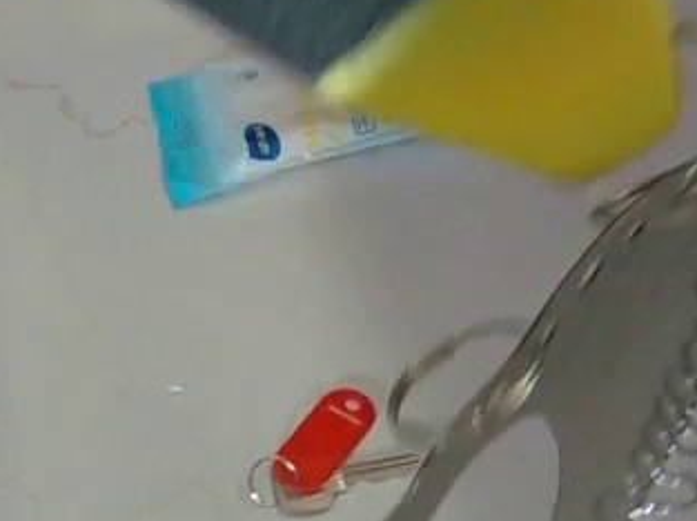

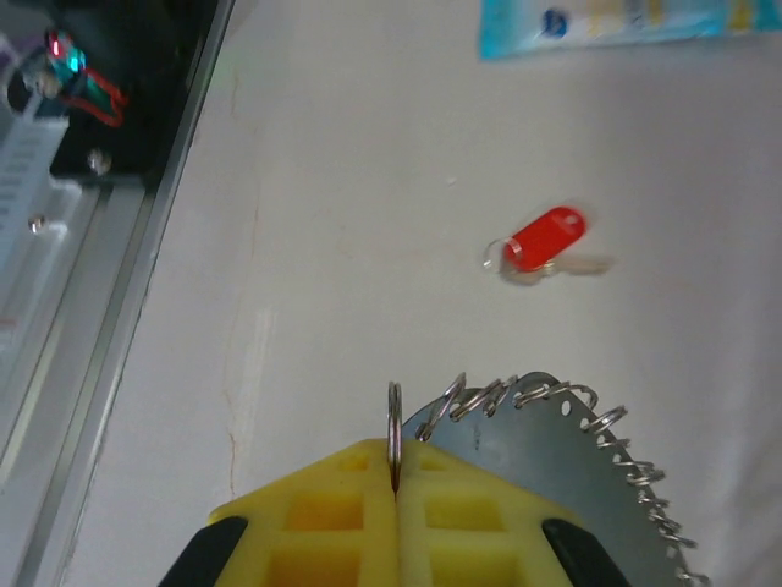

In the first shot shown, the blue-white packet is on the left.
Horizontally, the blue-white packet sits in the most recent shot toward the right.
